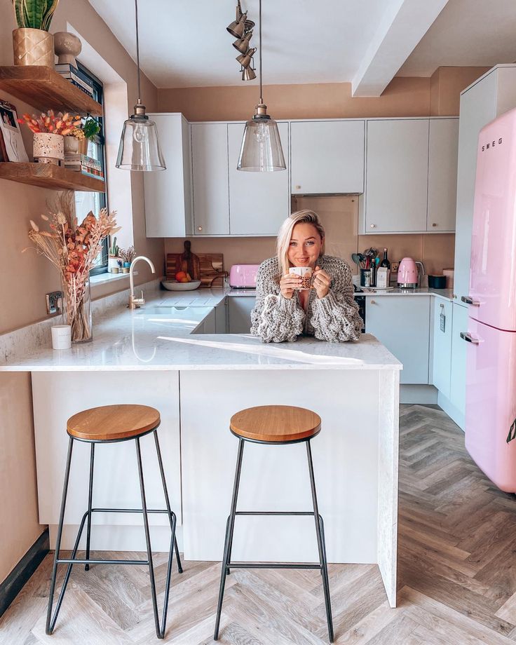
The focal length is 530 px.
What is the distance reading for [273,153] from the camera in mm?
1971

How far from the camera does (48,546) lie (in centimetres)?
225

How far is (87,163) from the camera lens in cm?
231

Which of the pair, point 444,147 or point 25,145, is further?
point 444,147

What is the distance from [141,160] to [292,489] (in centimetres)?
140

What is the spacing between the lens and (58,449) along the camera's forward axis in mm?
2148

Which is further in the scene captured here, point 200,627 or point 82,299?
point 82,299

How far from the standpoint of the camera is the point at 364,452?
206 cm

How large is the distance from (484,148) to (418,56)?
184cm

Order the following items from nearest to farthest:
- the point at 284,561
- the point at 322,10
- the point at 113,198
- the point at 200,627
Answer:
the point at 200,627
the point at 284,561
the point at 322,10
the point at 113,198

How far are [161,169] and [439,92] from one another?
324 centimetres

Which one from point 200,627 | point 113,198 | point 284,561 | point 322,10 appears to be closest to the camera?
point 200,627

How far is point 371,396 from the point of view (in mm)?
2039

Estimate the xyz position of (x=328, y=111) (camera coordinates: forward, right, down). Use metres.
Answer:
(4.64, 0.61, -1.84)

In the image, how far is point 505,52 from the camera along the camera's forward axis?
4070 millimetres

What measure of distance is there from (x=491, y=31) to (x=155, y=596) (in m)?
3.98

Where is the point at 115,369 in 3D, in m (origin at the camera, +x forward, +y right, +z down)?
(1.85, -0.50, 0.16)

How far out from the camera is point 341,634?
1769 millimetres

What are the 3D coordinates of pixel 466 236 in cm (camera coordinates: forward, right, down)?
(342, 134, -55)

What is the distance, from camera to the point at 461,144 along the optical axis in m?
3.49

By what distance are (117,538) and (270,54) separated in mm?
3416

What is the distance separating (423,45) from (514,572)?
3.50 m

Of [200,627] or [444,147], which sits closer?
[200,627]
